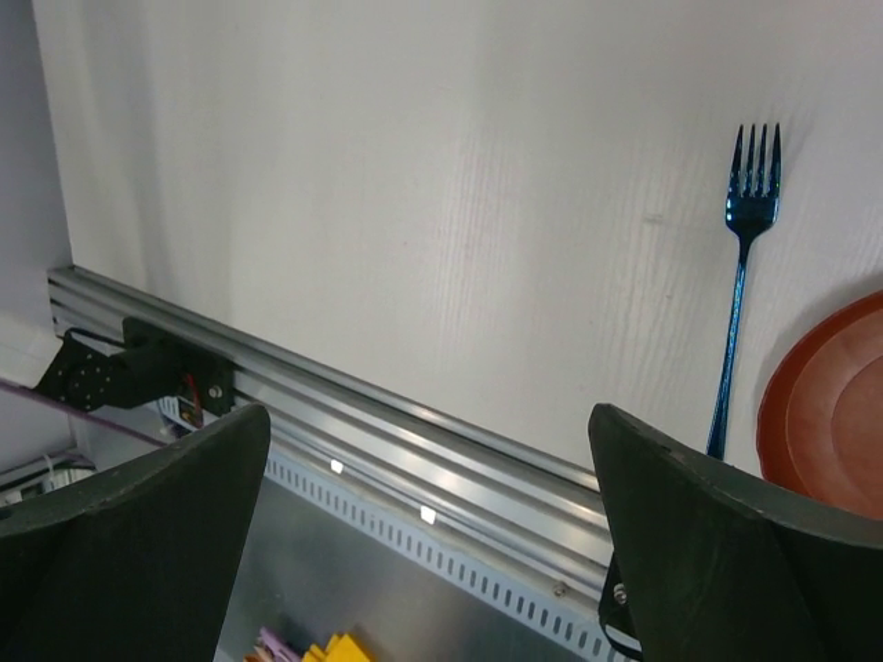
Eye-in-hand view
If the fork at x=752, y=210 were shoved to the right across the picture, would it head toward the edge or the middle?
=> the edge
To slide the plate at x=820, y=421 toward the centre of the photo, which side of it should you push on, left or right?
=> right
On a round trip from its current spot to the fork at x=752, y=210 and back, does the gripper's outbound leg head left in the camera view?
=> no
